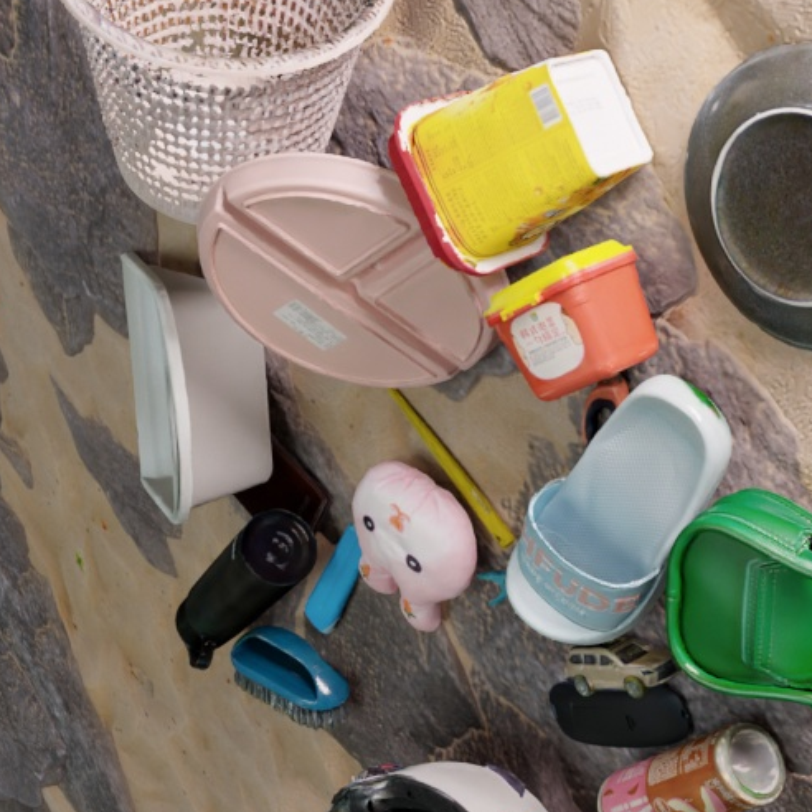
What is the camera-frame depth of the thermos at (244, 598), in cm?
136.9
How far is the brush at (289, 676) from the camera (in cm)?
139.6
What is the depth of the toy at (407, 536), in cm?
120.5
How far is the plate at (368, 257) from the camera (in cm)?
105.5
